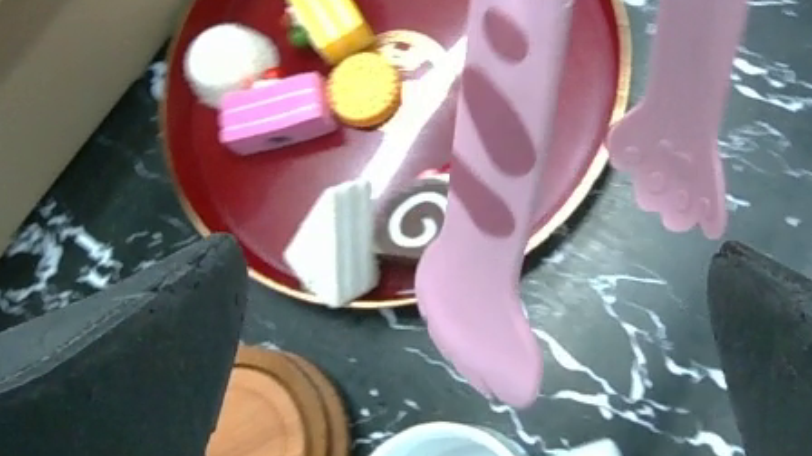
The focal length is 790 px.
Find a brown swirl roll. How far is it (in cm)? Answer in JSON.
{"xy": [412, 216], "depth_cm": 44.3}
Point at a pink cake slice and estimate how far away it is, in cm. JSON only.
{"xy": [272, 116], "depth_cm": 48.3}
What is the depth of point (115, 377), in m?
0.10
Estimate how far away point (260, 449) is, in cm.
41.2
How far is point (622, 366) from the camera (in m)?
0.43
